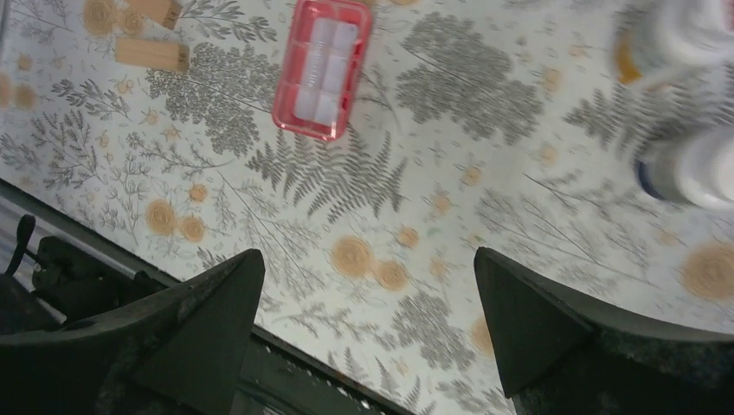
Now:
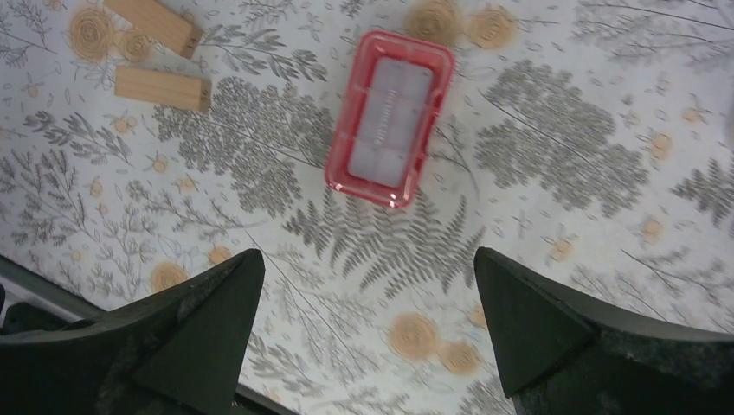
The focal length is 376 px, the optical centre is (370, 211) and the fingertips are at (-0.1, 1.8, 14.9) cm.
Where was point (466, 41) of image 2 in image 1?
out of view
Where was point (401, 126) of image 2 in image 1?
[333, 73]
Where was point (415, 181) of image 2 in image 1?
[345, 118]
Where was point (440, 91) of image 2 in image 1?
[360, 41]
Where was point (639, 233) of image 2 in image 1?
[537, 158]
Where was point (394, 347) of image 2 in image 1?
[336, 266]
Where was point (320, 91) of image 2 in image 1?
[272, 49]
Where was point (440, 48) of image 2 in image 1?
[358, 5]
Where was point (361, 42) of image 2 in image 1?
[297, 4]
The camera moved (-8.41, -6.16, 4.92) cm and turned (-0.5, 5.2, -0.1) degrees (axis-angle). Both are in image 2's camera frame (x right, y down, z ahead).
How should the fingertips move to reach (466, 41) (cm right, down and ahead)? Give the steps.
Match in image 1: out of view, so can't triangulate
Depth ≈ 26.6 cm
Right of the camera ≈ 6.9 cm
Down from the camera ≈ -12.2 cm
From the fingertips = (right, down, depth) − fingertips = (6.9, -12.2, 26.6) − (-0.1, 1.8, 14.9) = (7.0, -14.0, 11.7) cm
If I closed now, would that point be between the fingertips? no
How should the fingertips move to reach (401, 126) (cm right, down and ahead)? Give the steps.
Match in image 1: (333, 73)
Lens distortion: small
With the camera's turn undone = (333, 73) rotated by (0.5, -5.2, 0.1) degrees = (298, 67)
Shift in x = 298 − 401 = -103 px
Pixels from centre = 298 − 370 = -72 px
Depth = (focal length × move right − pixels from centre × move ahead) ÷ shift = (376 × (-8.41) − (-72) × 4.92) ÷ (-103) = (-3162.16 − (-354.24)) ÷ (-103) = -2807.92 ÷ (-103) = 27.3 cm
Right of the camera = (x − centre x) × depth ÷ focal length = (401 − 370) × 27.3 ÷ 376 = 2.3 cm
Down from the camera = (y − centre y) × depth ÷ focal length = (126 − 211) × 27.3 ÷ 376 = -6.2 cm
From the fingertips = (right, down, depth) − fingertips = (2.3, -6.2, 27.3) − (-0.1, 1.8, 14.9) = (2.4, -8.0, 12.4) cm
If I closed now, would that point be between the fingertips? no
